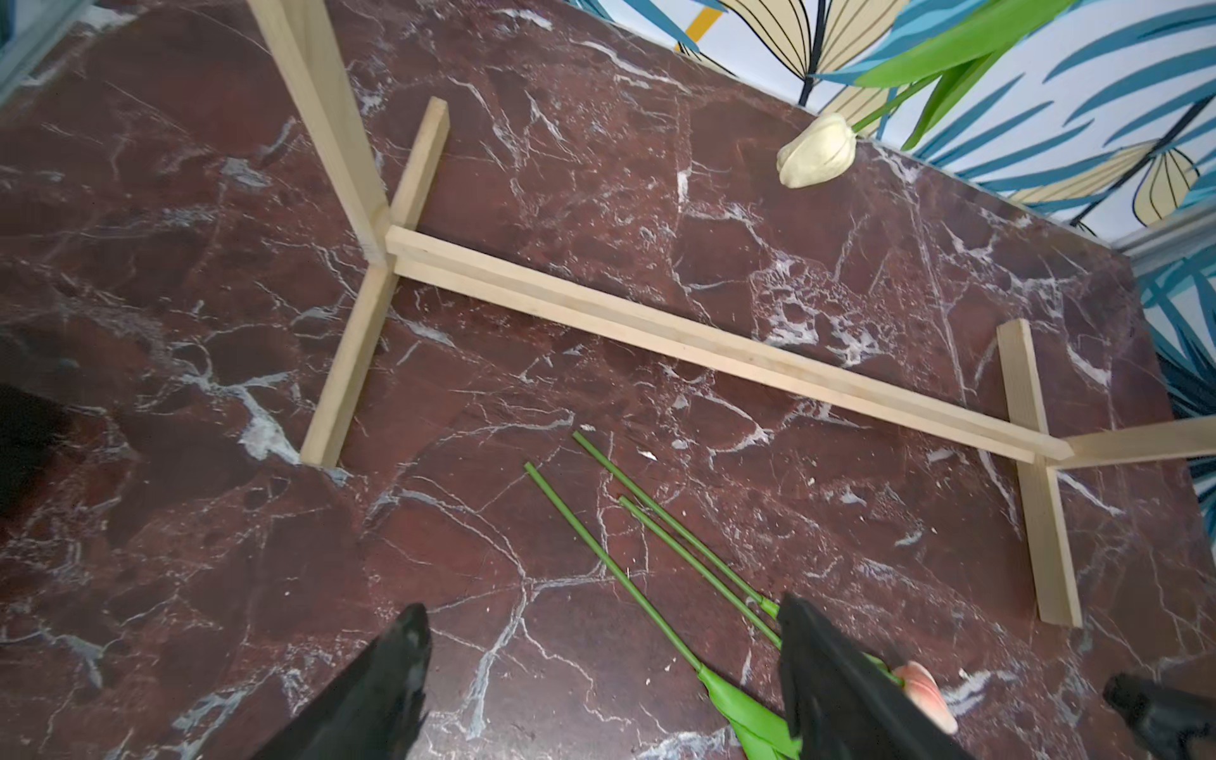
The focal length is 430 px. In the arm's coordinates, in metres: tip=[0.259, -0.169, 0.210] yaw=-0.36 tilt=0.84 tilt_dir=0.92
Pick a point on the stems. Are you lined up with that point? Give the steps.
Stems: at (613, 566)
Going straight down, the gripper lands at: (511, 563)
Offset right in the picture ≈ 0.067 m
Offset up in the picture ≈ -0.002 m
Picture right, in the arm's axes = (cos(yaw), sin(yaw)) = (cos(-0.36), sin(-0.36)) = (0.936, -0.352)
Picture up, in the arm's axes = (-sin(yaw), cos(yaw)) = (0.352, 0.936)
Move = offset right × picture right + offset up × picture up = 0.067 × (0.936, -0.352) + (-0.002) × (0.352, 0.936) = (0.062, -0.025) m
Target = tip + move = (0.259, -0.169) + (0.062, -0.025) = (0.321, -0.194) m
Length of the move = √(0.062² + (-0.025)²) = 0.067 m
Lined up (within 0.02 m)? 0.067 ≥ 0.02, so no
